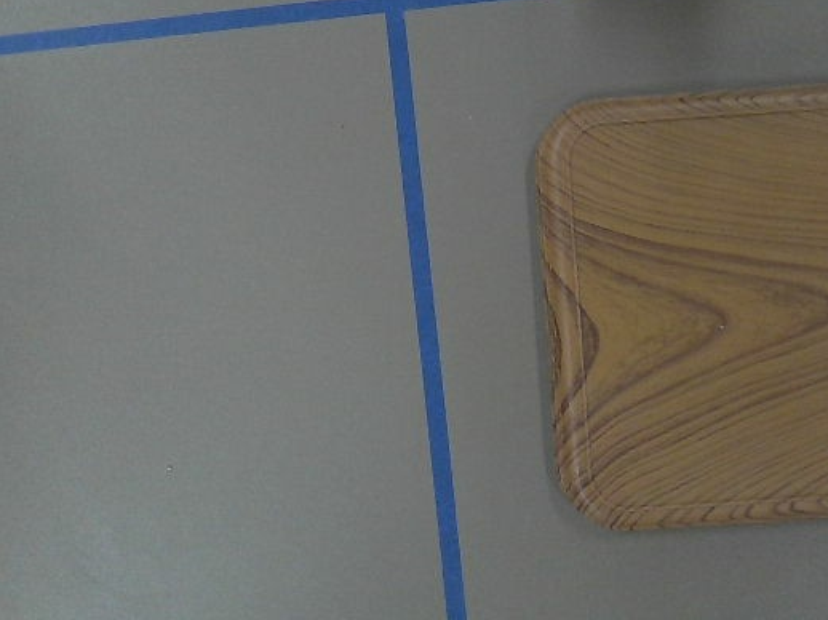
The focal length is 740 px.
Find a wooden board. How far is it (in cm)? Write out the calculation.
Pixel: (732, 232)
Endpoints: (725, 92), (753, 520)
Size in the image = sqrt((753 - 725)^2 + (520 - 92)^2) = 429 px
Actual size: about 21.3 cm
Distance = focal length * actual size / size in the image = 740 * 21.3 / 429 = 36.7 cm
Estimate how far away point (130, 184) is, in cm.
39.1
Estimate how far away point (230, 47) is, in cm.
38.9
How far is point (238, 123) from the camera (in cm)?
38.9
